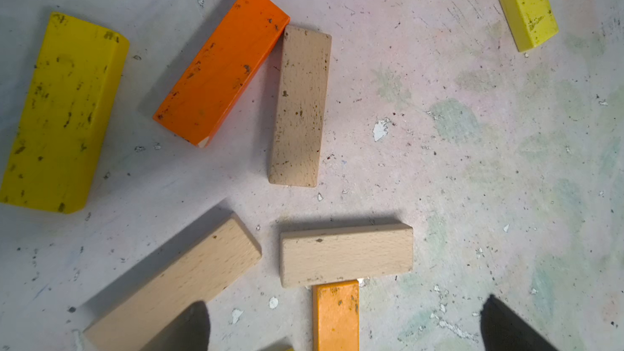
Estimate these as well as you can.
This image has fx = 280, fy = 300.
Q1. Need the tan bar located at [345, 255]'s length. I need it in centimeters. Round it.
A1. 9 centimeters

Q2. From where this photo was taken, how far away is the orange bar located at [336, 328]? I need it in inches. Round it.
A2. 7 inches

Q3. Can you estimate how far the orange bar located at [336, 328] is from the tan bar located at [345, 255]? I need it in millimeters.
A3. 45 millimeters

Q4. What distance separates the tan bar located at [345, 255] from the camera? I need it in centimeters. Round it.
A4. 18 centimeters

